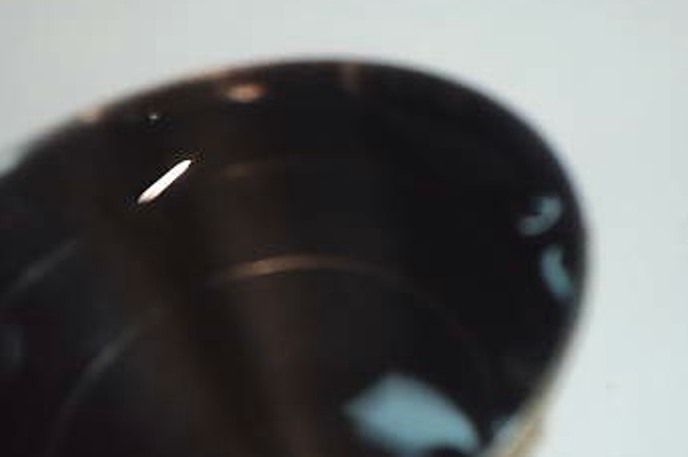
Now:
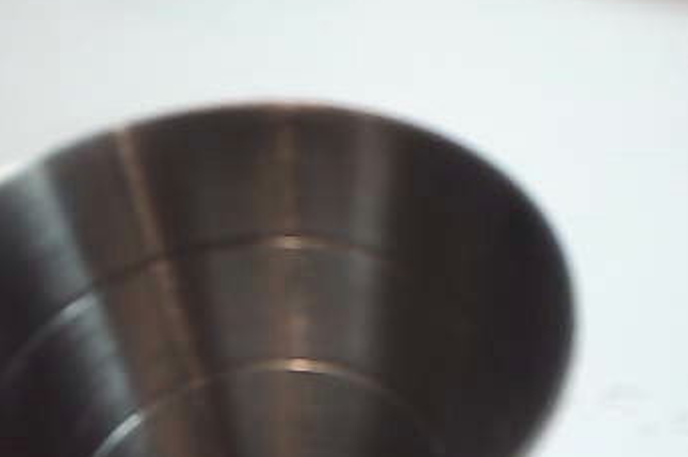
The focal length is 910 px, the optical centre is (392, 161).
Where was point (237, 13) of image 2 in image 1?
out of view
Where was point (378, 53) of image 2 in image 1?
out of view
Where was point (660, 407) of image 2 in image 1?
out of view
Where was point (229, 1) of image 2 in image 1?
out of view
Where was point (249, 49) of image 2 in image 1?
out of view
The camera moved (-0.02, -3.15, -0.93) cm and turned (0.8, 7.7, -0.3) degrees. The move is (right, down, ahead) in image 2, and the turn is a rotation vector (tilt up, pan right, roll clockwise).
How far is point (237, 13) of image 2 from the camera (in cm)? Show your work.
Same point in image 1: out of view, so can't triangulate
Depth ≈ 39.3 cm
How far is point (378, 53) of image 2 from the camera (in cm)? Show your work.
Same point in image 1: out of view, so can't triangulate
Depth ≈ 35.8 cm
